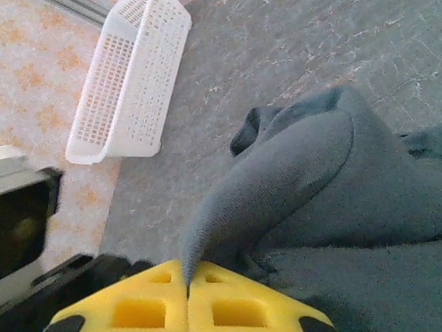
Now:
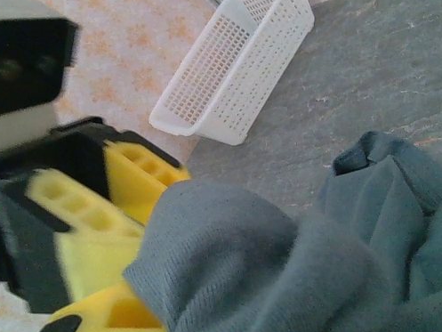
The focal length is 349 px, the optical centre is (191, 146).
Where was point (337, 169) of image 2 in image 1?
[235, 151]
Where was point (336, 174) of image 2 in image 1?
[235, 155]
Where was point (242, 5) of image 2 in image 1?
[124, 20]
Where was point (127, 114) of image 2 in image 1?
[42, 157]
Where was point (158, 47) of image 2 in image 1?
[54, 82]
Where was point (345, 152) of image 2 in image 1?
[238, 134]
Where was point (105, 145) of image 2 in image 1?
moved
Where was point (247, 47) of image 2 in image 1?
[131, 60]
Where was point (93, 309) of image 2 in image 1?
on the gripper
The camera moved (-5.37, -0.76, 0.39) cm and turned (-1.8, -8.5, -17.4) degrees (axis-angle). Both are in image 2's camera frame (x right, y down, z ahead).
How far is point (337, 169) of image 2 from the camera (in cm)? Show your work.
Same point in image 1: (235, 151)
Lens distortion: small
With the camera's turn undone = (235, 151) rotated by (1.8, 8.5, 17.4) degrees = (286, 161)
Disparity in x = 286 - 337 = -51 px
Pixels from centre = 286 - 191 = 95 px
Depth = (focal length * move right - pixels from centre * move ahead) / disparity = (349 * (-5.37) - 95 * 0.39) / (-51) = (-1874.13 - 37.05) / (-51) = -1911.18 / (-51) = 37.5 cm
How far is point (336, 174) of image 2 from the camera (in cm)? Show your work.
Same point in image 1: (235, 155)
Lens distortion: small
With the camera's turn undone = (235, 155) rotated by (1.8, 8.5, 17.4) degrees = (285, 165)
Disparity in x = 285 - 336 = -51 px
Pixels from centre = 285 - 191 = 94 px
Depth = (focal length * move right - pixels from centre * move ahead) / disparity = (349 * (-5.37) - 94 * 0.39) / (-51) = (-1874.13 - 36.66) / (-51) = -1910.79 / (-51) = 37.5 cm
